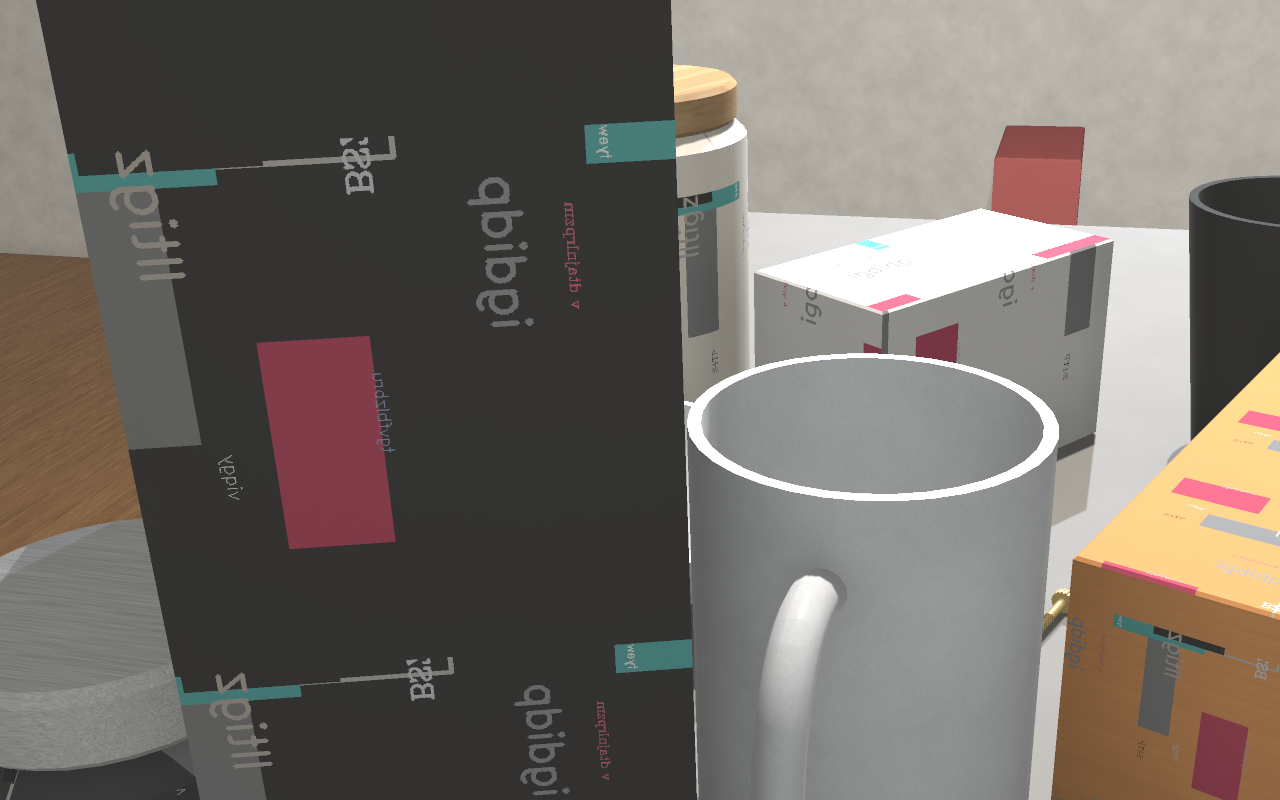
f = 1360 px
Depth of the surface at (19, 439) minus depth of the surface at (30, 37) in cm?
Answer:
Roughly -94.5 cm
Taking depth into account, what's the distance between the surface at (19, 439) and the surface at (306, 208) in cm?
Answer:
Roughly 274.1 cm
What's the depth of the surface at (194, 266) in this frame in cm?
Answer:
Roughly 12.9 cm
